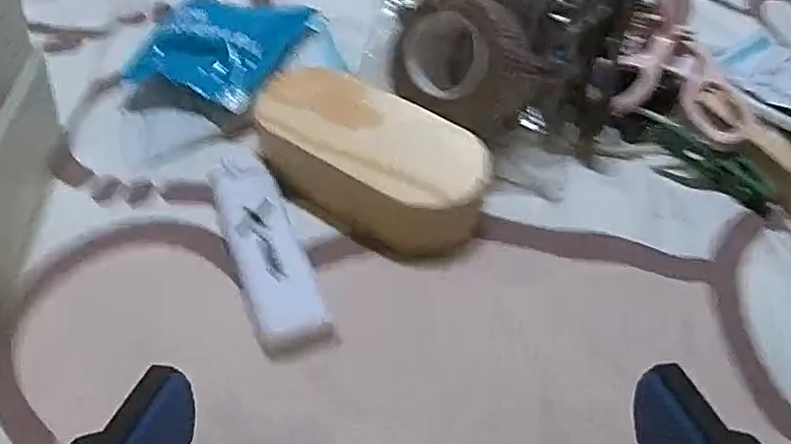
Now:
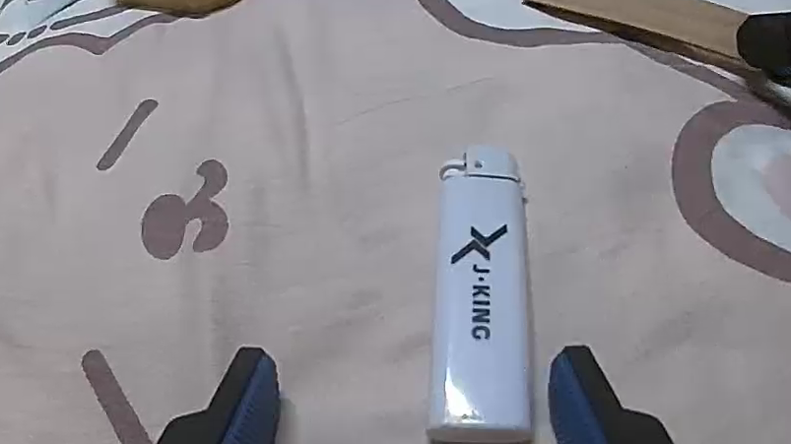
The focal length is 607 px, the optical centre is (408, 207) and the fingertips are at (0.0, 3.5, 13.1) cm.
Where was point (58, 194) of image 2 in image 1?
out of view
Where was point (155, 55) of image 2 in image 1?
[349, 352]
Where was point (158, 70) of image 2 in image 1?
[364, 400]
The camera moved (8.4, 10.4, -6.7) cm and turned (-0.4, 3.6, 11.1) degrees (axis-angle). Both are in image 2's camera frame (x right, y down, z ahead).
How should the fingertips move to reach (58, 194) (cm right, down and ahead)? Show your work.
Match in image 1: out of view, so can't triangulate
Depth by eye ≈ 16.9 cm
Right of the camera ≈ -11.1 cm
Down from the camera ≈ -0.4 cm
From the fingertips = (right, down, depth) - fingertips = (-11.1, -0.4, 16.9) - (0.0, 3.5, 13.1) = (-11.1, -3.9, 3.8) cm
Is that point where the fingertips would close? no
